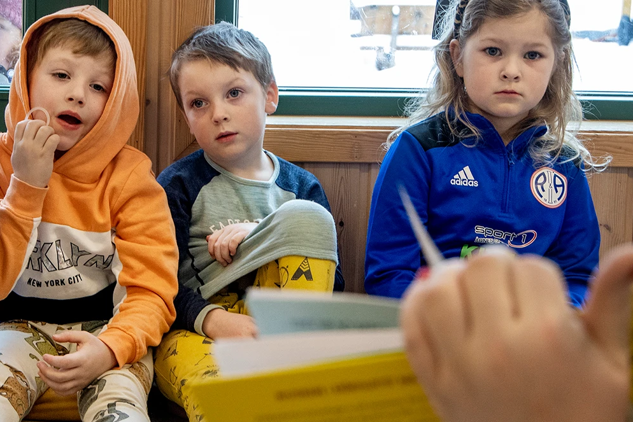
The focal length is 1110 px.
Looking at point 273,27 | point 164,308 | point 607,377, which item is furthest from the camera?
point 273,27

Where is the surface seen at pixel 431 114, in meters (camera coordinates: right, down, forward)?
(0.21, -0.18, 2.08)

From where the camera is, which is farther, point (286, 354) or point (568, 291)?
point (568, 291)

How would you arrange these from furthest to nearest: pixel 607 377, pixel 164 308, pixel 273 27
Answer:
pixel 273 27
pixel 164 308
pixel 607 377

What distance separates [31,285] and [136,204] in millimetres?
231

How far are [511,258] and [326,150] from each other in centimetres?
166

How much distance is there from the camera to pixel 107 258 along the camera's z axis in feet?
6.23

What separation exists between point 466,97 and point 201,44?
49 centimetres

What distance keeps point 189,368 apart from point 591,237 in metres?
0.75

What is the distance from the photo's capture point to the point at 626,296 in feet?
1.75

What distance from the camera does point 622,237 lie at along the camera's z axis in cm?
228

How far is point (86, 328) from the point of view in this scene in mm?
1904

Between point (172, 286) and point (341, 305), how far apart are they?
4.25 feet

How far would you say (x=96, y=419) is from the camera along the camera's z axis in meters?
1.65

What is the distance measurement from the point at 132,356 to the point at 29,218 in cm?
28

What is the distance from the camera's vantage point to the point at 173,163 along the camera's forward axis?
2.05m

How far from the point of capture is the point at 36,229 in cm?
185

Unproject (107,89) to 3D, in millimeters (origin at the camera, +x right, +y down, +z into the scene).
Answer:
(-362, -211, 1904)

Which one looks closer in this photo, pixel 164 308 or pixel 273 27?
pixel 164 308

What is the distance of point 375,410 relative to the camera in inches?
23.5

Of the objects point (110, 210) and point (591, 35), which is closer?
point (110, 210)

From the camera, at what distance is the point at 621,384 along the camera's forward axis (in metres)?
0.53

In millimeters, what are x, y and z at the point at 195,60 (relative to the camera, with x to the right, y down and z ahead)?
(-216, -268, 1971)
